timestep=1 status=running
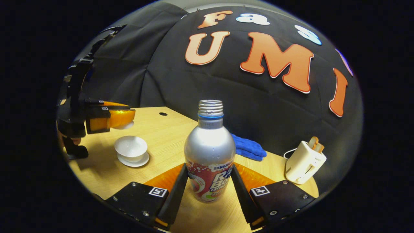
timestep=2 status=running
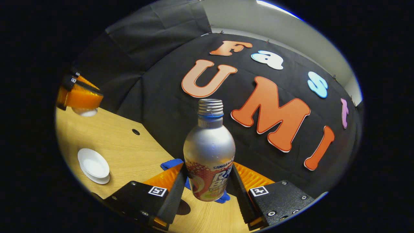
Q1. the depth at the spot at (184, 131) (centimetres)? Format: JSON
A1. {"result_cm": 55.7}

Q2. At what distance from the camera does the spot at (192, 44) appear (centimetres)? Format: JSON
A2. {"result_cm": 77.1}

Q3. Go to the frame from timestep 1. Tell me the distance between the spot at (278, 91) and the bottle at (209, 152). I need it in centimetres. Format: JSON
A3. {"result_cm": 44.6}

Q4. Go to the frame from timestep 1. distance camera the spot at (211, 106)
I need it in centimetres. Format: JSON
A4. {"result_cm": 9.5}

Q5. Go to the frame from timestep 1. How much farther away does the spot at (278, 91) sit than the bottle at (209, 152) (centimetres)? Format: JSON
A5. {"result_cm": 27.6}

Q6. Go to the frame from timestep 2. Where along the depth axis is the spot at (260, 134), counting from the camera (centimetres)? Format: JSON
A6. {"result_cm": 43.1}

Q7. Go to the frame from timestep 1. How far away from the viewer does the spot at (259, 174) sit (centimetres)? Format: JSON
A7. {"result_cm": 9.6}

